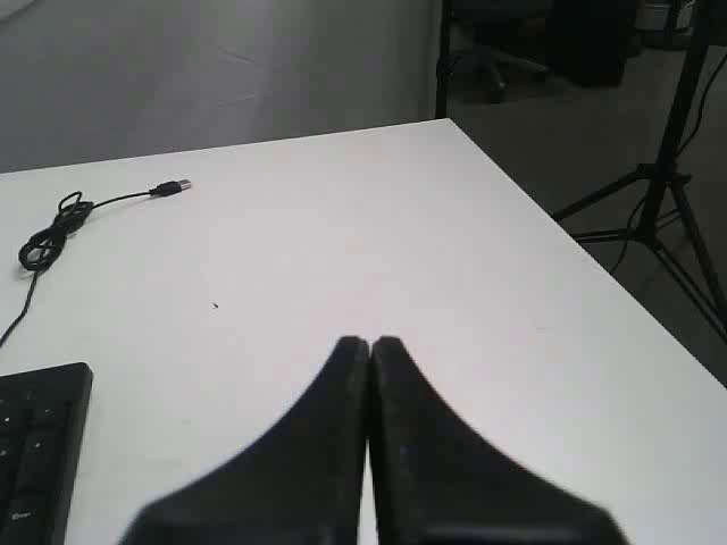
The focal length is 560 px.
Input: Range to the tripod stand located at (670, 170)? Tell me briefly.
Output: Approximately 47.5 in.
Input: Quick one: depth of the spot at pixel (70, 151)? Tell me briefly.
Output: Close to 37.2 in.
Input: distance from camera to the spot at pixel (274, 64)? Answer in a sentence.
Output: The spot at pixel (274, 64) sits about 38.7 in away.
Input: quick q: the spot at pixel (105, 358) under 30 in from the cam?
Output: yep
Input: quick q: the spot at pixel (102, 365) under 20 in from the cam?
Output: yep
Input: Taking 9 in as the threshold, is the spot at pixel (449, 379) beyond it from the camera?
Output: yep
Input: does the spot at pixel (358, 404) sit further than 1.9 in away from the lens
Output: yep
